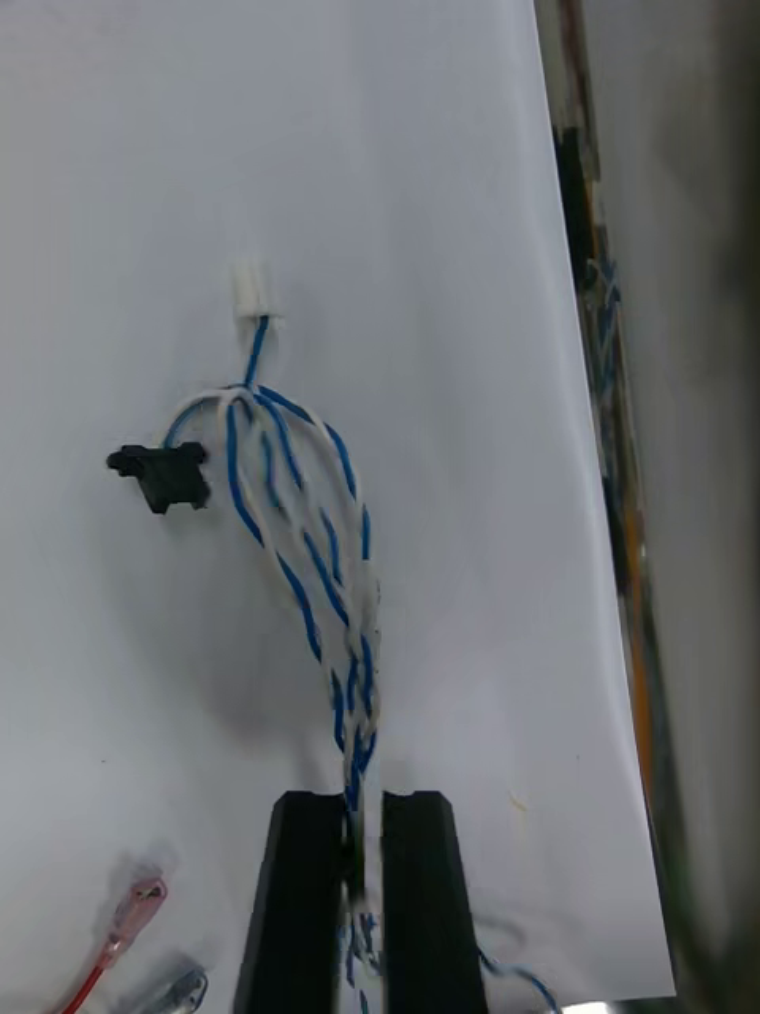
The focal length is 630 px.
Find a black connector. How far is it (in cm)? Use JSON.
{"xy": [162, 477], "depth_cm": 9.7}
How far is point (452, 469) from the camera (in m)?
0.105
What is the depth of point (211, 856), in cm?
12.5
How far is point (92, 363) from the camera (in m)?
0.094
